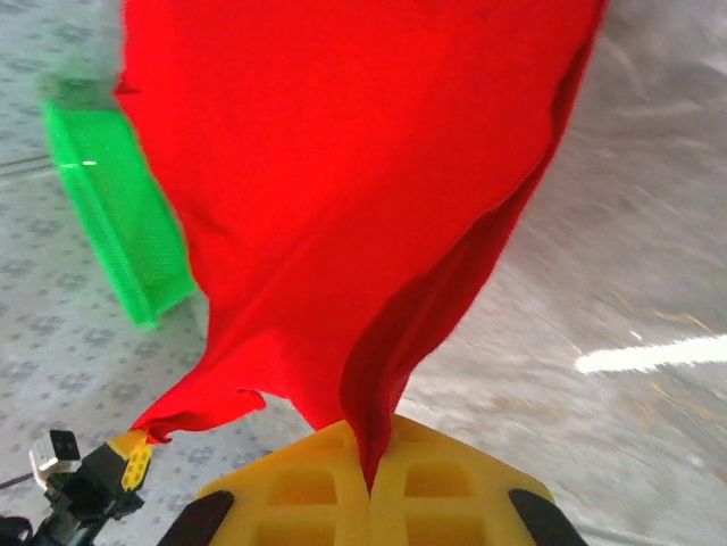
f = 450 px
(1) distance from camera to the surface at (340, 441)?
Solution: approximately 8.0 centimeters
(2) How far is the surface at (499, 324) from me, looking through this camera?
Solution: approximately 26.7 centimeters
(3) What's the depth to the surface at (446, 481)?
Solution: approximately 7.1 centimeters
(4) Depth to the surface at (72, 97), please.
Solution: approximately 74.3 centimeters
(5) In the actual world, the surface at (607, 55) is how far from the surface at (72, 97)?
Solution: approximately 84.9 centimeters
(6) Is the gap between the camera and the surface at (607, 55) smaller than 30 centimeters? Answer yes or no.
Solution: yes
